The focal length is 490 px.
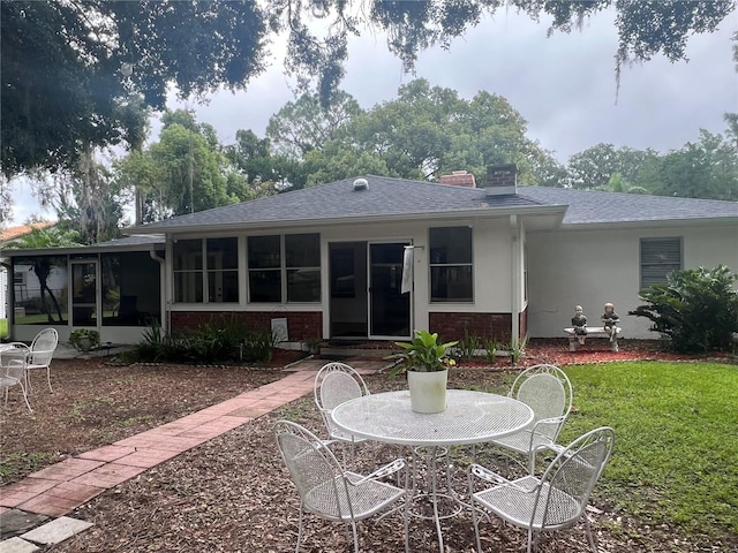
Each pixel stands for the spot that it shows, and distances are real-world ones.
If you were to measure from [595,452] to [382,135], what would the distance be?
3079 cm

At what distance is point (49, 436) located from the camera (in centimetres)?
498

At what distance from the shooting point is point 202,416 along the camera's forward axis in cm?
557

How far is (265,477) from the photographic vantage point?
12.4 ft

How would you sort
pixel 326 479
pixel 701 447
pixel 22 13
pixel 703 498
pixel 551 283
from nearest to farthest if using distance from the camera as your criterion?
1. pixel 326 479
2. pixel 703 498
3. pixel 701 447
4. pixel 22 13
5. pixel 551 283

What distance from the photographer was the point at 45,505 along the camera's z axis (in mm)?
3379

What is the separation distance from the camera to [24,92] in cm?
570

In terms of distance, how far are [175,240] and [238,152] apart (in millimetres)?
24673

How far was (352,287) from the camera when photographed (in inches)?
472

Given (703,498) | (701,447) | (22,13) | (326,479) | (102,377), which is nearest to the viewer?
(326,479)

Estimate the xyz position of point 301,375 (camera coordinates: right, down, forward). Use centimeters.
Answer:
(-107, 157, 775)

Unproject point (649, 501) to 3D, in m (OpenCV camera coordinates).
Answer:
(1.87, 1.50, 3.25)

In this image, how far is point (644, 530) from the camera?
2916 millimetres

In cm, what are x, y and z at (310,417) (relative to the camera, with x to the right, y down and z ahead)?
(-64, 154, 534)

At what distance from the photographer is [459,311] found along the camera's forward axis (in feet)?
29.2

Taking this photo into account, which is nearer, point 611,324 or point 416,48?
point 416,48

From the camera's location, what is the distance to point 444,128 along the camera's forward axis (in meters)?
30.5

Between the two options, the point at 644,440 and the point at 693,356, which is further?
the point at 693,356

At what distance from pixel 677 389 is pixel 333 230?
246 inches

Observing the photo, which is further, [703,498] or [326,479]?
[703,498]

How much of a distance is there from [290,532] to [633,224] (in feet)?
32.7

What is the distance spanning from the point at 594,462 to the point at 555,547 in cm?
82

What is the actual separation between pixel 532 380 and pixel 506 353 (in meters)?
4.75
